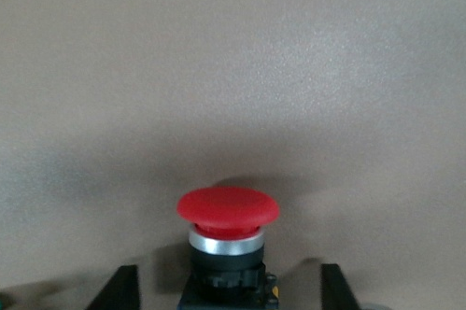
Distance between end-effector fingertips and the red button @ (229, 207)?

~4.2 centimetres.

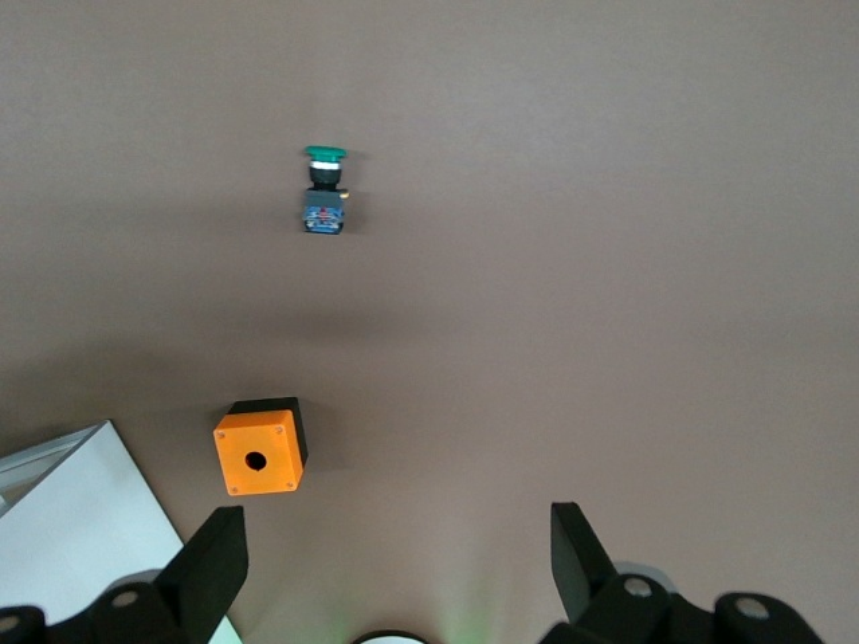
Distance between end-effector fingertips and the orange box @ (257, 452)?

~41.2 centimetres.

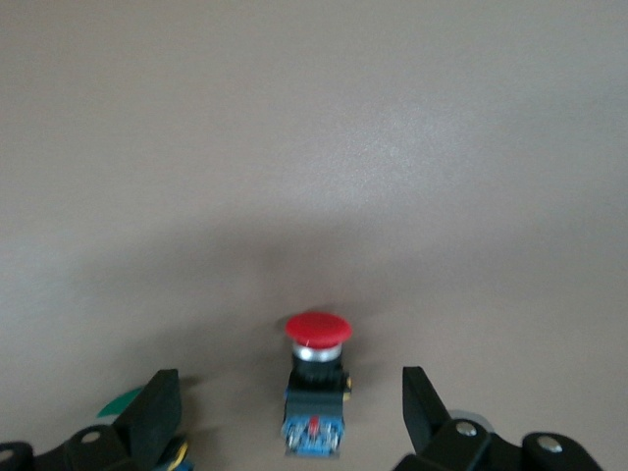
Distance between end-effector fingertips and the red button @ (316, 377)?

~7.0 centimetres.

